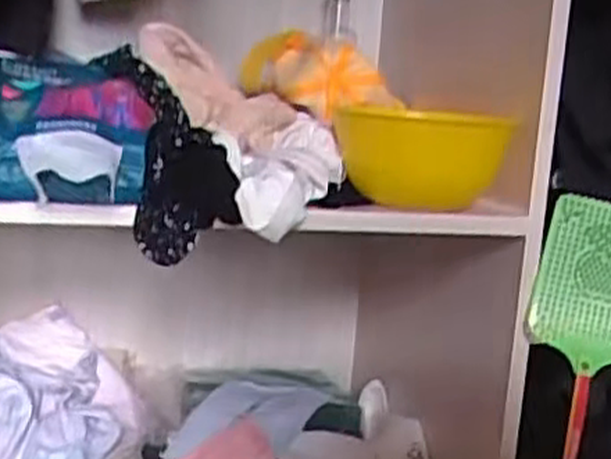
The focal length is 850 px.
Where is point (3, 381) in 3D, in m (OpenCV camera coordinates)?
(-0.412, 0.208, 1.179)

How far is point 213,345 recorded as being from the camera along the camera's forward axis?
1.428 metres

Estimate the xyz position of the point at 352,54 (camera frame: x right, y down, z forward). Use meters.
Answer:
(0.061, -0.229, 1.121)

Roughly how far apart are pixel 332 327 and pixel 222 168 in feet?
1.957

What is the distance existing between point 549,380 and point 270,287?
1.673 ft

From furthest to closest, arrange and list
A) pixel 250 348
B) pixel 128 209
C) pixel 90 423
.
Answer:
pixel 250 348 → pixel 90 423 → pixel 128 209

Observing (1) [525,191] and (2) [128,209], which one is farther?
(1) [525,191]

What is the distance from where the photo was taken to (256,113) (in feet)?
3.242

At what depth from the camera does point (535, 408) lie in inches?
37.54

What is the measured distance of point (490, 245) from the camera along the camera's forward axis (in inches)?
38.40

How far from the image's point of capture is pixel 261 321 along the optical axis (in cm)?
140.1

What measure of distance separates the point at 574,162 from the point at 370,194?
0.726 feet

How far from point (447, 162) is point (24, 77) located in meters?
0.442

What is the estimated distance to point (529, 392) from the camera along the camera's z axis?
3.092 ft

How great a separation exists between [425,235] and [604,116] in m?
0.245

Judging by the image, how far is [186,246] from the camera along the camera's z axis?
0.781 meters

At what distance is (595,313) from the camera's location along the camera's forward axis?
2.969 feet

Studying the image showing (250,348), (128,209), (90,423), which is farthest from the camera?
(250,348)

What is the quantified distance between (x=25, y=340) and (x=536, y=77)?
0.848 metres

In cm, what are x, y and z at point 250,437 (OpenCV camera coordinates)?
(-7.2, 27.2, 112.3)

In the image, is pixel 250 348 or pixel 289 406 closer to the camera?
pixel 289 406

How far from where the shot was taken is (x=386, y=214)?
3.018ft
